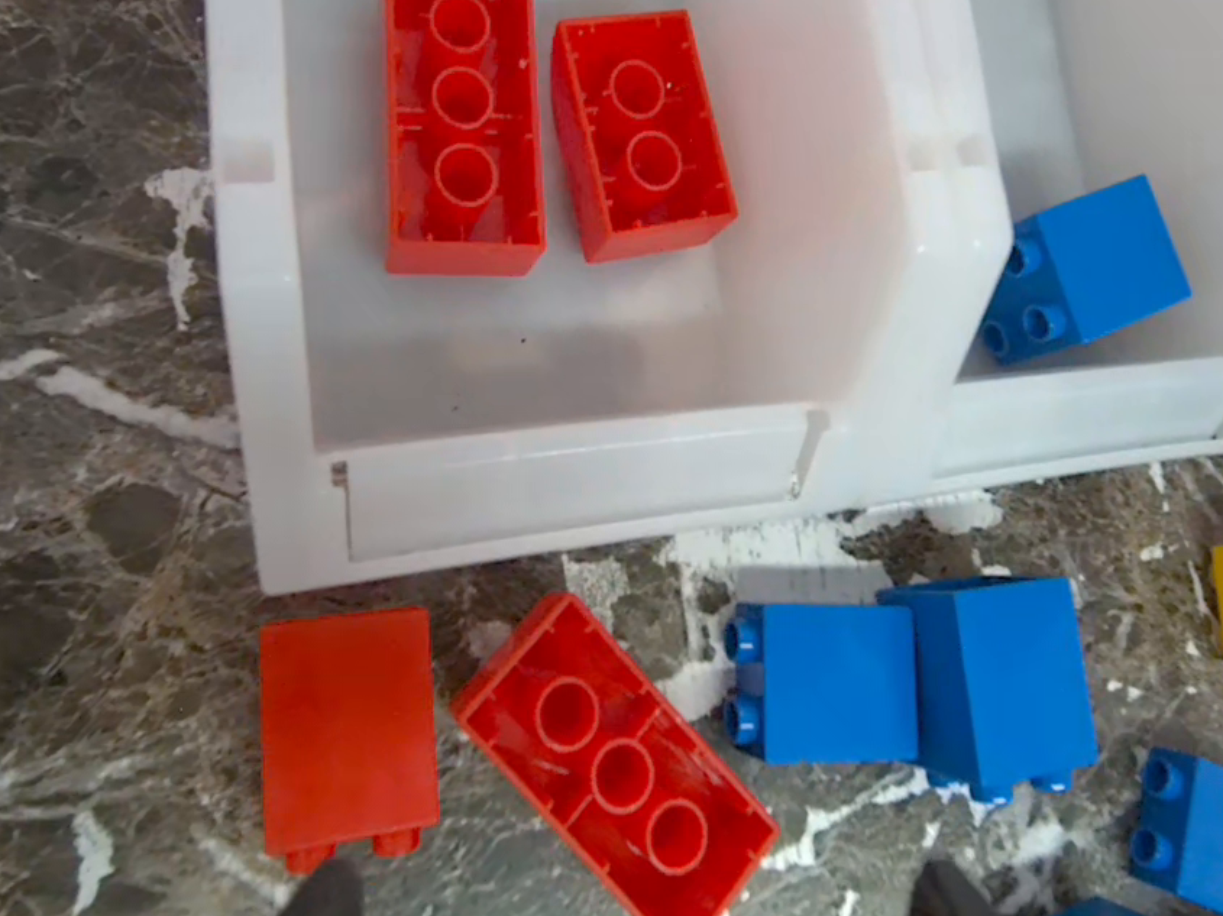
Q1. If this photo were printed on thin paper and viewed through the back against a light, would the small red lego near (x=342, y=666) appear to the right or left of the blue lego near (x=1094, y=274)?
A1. right

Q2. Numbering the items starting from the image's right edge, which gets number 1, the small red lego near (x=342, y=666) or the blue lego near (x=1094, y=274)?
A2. the blue lego

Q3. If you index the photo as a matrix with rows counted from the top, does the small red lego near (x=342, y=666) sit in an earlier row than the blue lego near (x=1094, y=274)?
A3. no

